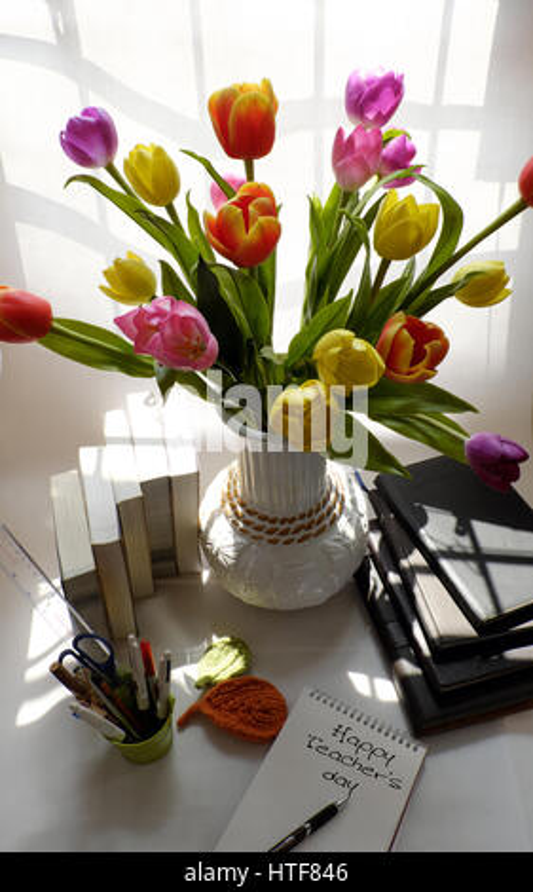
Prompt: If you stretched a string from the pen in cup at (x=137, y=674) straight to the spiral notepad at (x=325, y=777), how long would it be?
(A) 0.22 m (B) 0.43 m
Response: A

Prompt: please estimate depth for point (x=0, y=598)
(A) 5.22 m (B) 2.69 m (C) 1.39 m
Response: C

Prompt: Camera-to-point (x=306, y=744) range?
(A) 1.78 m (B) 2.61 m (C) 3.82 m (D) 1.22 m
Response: D

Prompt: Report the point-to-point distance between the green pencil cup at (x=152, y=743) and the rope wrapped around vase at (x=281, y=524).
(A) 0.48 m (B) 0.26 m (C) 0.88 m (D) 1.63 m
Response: B

